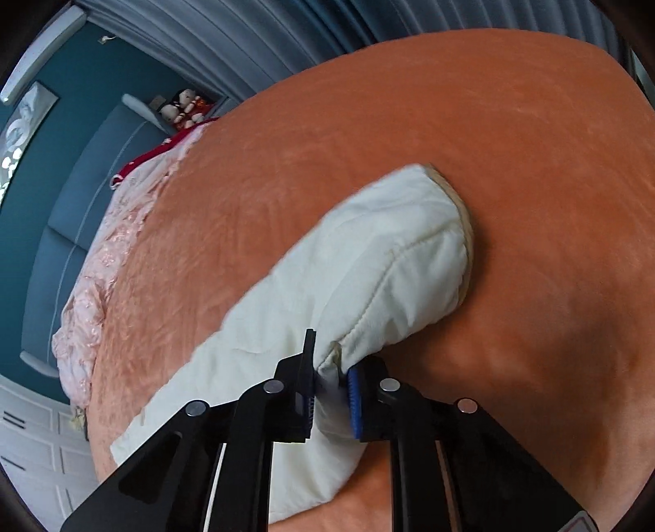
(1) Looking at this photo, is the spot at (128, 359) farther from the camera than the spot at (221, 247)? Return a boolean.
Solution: true
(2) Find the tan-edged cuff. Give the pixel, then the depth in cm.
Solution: (466, 227), 11.4 cm
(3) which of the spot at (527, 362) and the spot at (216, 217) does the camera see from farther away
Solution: the spot at (216, 217)
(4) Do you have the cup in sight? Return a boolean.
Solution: false
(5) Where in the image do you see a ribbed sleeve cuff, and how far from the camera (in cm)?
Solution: not found
